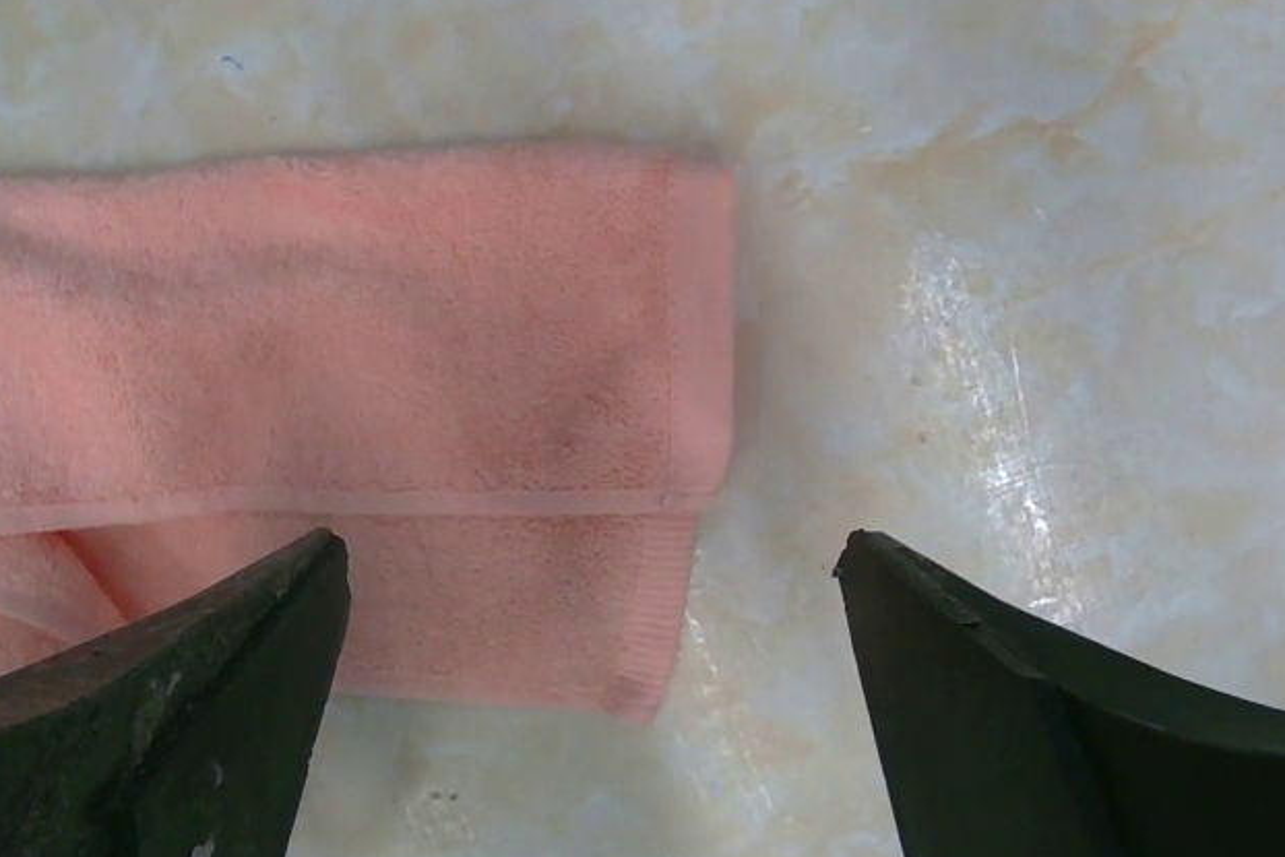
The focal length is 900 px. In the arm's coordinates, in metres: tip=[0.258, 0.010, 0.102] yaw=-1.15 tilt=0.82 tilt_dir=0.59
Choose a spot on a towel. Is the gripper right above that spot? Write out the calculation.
Towel: pixel (104, 376)
Going straight down, the gripper lands at: (669, 480)
Offset right in the picture ≈ -0.153 m
Offset up in the picture ≈ 0.027 m
Picture right, in the arm's axes = (cos(yaw), sin(yaw)) = (cos(-1.15), sin(-1.15)) = (0.408, -0.913)
Picture up, in the arm's axes = (-sin(yaw), cos(yaw)) = (0.913, 0.408)
Move = offset right · picture right + offset up · picture up = -0.153 · (0.408, -0.913) + 0.027 · (0.913, 0.408) = (-0.038, 0.151) m
Goal = tip + move = (0.258, 0.010) + (-0.038, 0.151) = (0.220, 0.161) m
Length of the move = √((-0.038)² + 0.151²) = 0.156 m
Lined up (within 0.02 m)? 0.156 ≥ 0.02, so no
